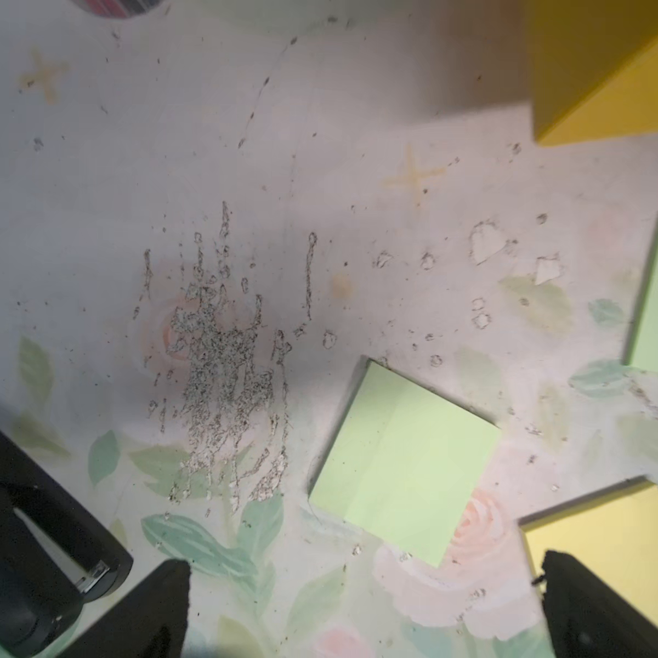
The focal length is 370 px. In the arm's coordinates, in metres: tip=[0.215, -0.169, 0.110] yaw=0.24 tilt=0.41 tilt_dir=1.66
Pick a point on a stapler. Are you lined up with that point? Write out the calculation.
Stapler: at (5, 535)
Going straight down, the gripper lands at: (354, 440)
Gap right in the image ≈ -0.158 m
Gap up in the image ≈ -0.030 m
Image right, in the arm's axes = (cos(yaw), sin(yaw)) = (cos(0.24), sin(0.24)) = (0.971, 0.238)
Image up, in the arm's axes = (-sin(yaw), cos(yaw)) = (-0.238, 0.971)
Move = gap right · image right + gap up · image up = -0.158 · (0.971, 0.238) + (-0.030) · (-0.238, 0.971) = (-0.146, -0.067) m
Goal = tip + move = (0.215, -0.169) + (-0.146, -0.067) = (0.069, -0.236) m
Distance to move = √((-0.146)² + (-0.067)²) = 0.161 m
Lined up (within 0.02 m)? 0.161 ≥ 0.02, so no
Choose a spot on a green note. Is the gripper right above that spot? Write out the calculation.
Green note: at (406, 461)
Going straight down, the gripper lands at: (354, 440)
Gap right in the image ≈ 0.027 m
Gap up in the image ≈ -0.011 m
Image right, in the arm's axes = (cos(yaw), sin(yaw)) = (cos(0.24), sin(0.24)) = (0.971, 0.238)
Image up, in the arm's axes = (-sin(yaw), cos(yaw)) = (-0.238, 0.971)
Move = gap right · image right + gap up · image up = 0.027 · (0.971, 0.238) + (-0.011) · (-0.238, 0.971) = (0.029, -0.004) m
Goal = tip + move = (0.215, -0.169) + (0.029, -0.004) = (0.244, -0.173) m
Distance to move = √(0.029² + (-0.004)²) = 0.029 m
Lined up (within 0.02 m)? 0.029 ≥ 0.02, so no
